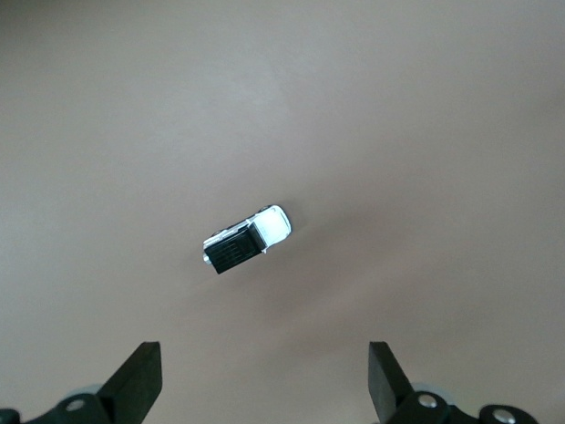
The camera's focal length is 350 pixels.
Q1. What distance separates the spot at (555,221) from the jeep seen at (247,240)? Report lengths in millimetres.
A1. 482 mm

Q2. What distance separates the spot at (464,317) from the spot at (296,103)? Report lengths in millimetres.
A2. 437 mm

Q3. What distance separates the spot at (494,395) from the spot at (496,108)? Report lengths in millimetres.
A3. 485 mm

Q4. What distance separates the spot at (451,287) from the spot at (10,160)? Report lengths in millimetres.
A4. 688 mm

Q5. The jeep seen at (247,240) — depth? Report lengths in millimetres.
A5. 493 mm

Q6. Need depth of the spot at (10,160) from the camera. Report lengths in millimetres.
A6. 503 mm

